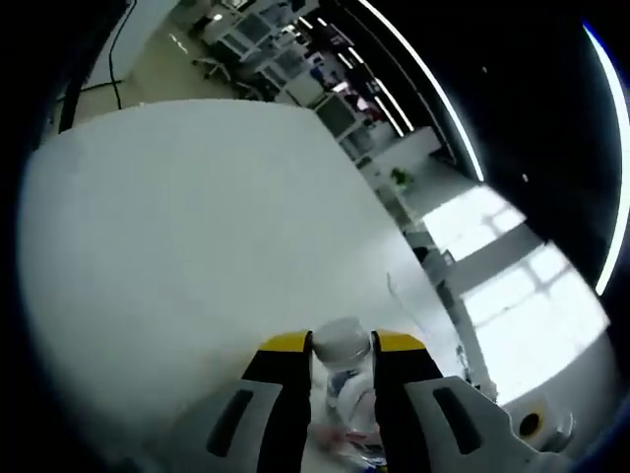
How far is point (x=394, y=140) from me, looking through this camera in feet? I'd say 17.5 ft.
Pick the nearer of point (x=509, y=249) and point (x=467, y=174). That would be point (x=509, y=249).
Give me the depth of point (x=179, y=142). Answer in feet. That's 0.4 ft.
Is point (x=324, y=272) nearer to the camera than point (x=440, y=146), or the other way round? Point (x=324, y=272), it seems.
From point (x=394, y=140), how far is point (x=179, y=142) in feet? approx 20.3 ft
Could you tell me how far apart point (x=324, y=272) and point (x=440, y=146) really are in feet? Approximately 20.5 ft.
In three-dimensional space, how far apart are point (x=324, y=182) and point (x=467, y=174) in feet? They're about 18.0 ft apart.
Find the distance between point (x=324, y=182) and the camera. Answer in feet. Depth: 1.3 ft.
